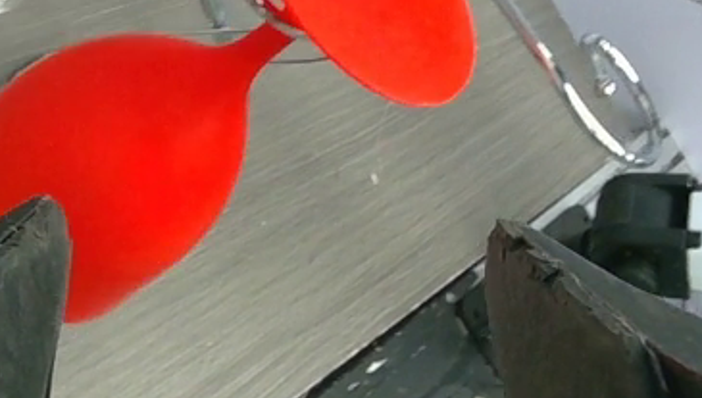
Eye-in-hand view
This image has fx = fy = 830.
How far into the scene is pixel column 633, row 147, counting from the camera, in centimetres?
88 centimetres
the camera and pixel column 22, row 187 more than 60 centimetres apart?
nope
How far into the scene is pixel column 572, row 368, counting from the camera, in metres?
0.11 metres
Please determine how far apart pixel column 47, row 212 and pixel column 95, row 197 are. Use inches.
5 inches
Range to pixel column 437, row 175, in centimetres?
69 centimetres
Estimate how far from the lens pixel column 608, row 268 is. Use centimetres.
61 centimetres
